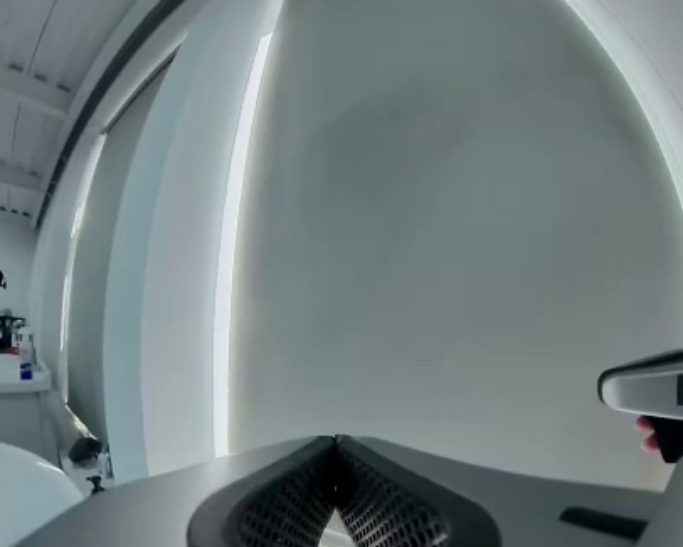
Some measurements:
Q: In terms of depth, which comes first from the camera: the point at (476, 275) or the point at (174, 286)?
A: The point at (476, 275).
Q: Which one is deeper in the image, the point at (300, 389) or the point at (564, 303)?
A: The point at (300, 389).
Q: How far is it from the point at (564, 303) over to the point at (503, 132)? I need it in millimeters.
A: 264 millimeters.
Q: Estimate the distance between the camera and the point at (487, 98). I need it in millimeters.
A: 356 millimeters.
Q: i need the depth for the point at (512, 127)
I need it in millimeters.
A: 331 millimeters.
